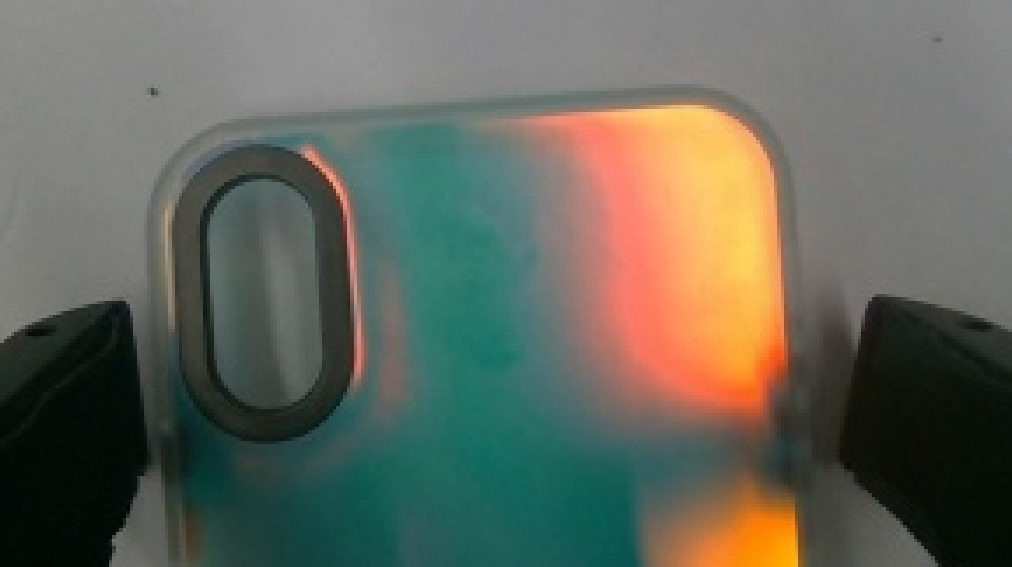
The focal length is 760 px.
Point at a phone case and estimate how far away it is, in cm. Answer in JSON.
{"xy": [481, 418], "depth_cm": 8.7}
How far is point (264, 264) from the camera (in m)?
0.096
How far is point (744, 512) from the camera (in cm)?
9.7
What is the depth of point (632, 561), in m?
0.087
